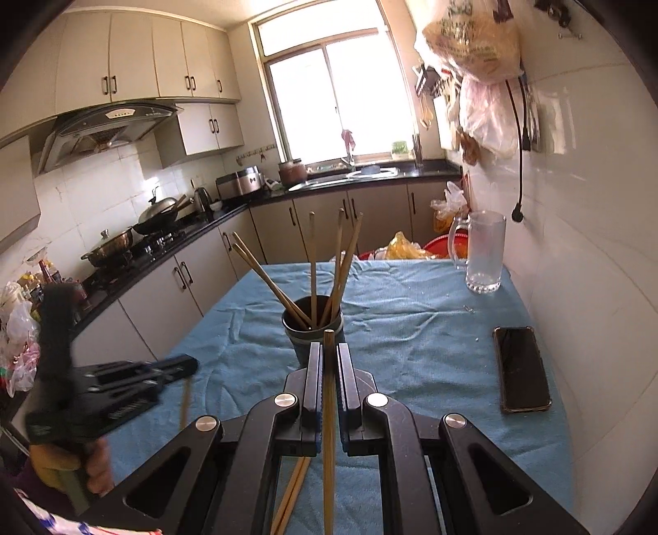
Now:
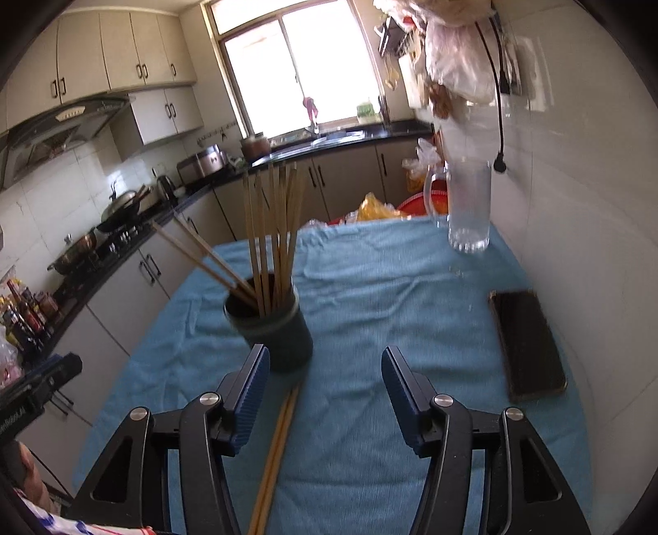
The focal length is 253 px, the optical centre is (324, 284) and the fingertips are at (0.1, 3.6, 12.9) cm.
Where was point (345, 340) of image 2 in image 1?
[374, 357]
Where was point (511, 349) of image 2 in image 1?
[507, 373]
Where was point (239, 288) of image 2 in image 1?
[290, 306]
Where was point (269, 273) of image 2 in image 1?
[317, 297]
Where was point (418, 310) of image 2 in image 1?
[434, 337]
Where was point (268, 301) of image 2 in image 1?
[315, 320]
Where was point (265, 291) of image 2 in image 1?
[314, 311]
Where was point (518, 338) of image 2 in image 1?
[514, 365]
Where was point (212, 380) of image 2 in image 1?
[256, 380]
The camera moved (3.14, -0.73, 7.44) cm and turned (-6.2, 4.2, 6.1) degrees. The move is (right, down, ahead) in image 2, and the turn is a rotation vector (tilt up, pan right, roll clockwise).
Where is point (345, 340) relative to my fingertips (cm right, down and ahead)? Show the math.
Match in image 1: (374, 357)
Lens distortion: too large to triangulate
Depth by eye ~ 31.6 cm
Right of the camera = (x - centre x) * depth / focal length = (345 - 324) * 31.6 / 253 = 2.6 cm
Down from the camera = (y - centre y) * depth / focal length = (340 - 284) * 31.6 / 253 = 7.0 cm
Offset = (right, down, depth) - fingertips = (2.6, 7.0, 31.6) - (0.1, 3.6, 12.9) = (2.5, 3.4, 18.7) cm
If I closed now, would that point be between the fingertips? no
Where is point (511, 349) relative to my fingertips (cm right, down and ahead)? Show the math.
Match in image 1: (507, 373)
Lens distortion: too large to triangulate
Depth by eye ~ 22.5 cm
Right of the camera ~ 21.5 cm
Down from the camera ~ 7.5 cm
Offset = (right, down, depth) - fingertips = (21.5, 7.5, 22.5) - (0.1, 3.6, 12.9) = (21.4, 3.9, 9.6) cm
If I closed now, would that point be between the fingertips? no
